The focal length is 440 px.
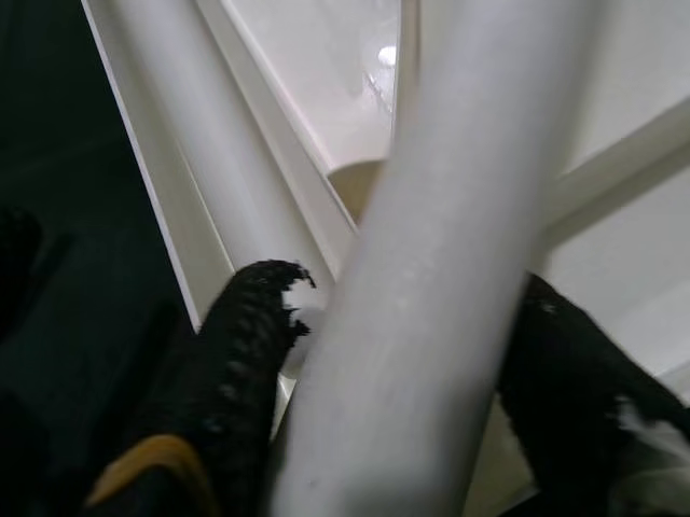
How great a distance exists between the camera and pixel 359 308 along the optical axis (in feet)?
0.24

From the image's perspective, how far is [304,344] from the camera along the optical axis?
0.08 metres

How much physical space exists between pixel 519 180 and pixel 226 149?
9.0 cm

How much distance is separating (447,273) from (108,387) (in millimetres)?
144

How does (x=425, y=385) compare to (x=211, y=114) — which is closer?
(x=425, y=385)

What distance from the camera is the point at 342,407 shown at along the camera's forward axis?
0.07 meters

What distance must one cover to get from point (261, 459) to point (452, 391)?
3.0cm

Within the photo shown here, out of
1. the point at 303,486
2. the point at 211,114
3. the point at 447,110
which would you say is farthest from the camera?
the point at 211,114

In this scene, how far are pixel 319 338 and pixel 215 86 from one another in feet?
0.35

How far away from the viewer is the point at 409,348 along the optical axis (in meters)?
0.07

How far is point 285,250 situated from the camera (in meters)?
0.12

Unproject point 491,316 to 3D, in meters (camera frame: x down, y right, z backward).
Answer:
(0.010, 0.024, -0.071)

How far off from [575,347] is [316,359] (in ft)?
0.13

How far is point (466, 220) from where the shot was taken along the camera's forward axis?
2.90 inches

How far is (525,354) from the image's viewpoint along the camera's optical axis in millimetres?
70

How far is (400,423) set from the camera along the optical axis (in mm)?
64

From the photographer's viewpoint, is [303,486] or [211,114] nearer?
[303,486]

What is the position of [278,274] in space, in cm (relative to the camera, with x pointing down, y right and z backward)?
(0.4, -1.4, -8.7)

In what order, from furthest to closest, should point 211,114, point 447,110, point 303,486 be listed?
point 211,114
point 447,110
point 303,486

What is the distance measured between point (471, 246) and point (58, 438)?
168 millimetres

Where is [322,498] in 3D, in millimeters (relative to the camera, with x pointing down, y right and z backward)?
(35, -3, -61)

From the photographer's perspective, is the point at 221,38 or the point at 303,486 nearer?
the point at 303,486

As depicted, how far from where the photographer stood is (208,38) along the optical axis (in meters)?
0.15
